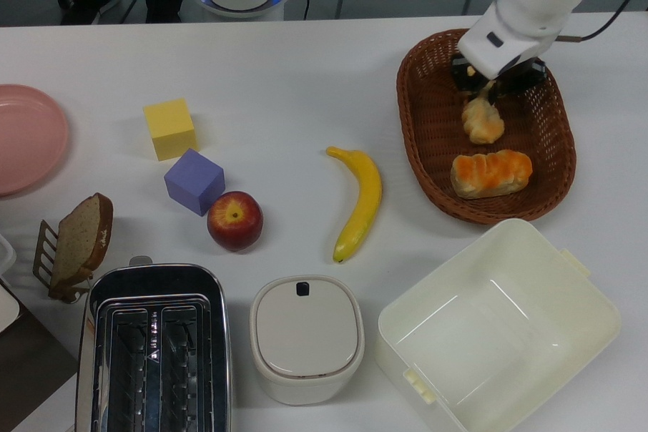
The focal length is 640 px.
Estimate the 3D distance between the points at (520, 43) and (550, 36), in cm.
3.6
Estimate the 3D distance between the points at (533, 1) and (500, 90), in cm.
23.6
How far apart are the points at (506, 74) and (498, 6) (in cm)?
10.7
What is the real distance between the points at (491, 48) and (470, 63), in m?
0.12
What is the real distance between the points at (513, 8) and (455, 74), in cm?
16.9
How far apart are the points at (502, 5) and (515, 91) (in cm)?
20.0
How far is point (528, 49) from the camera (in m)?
0.77
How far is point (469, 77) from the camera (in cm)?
94.4
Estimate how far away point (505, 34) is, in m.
0.77
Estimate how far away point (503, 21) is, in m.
0.76
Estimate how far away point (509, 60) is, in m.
0.77
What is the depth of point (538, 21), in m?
0.74
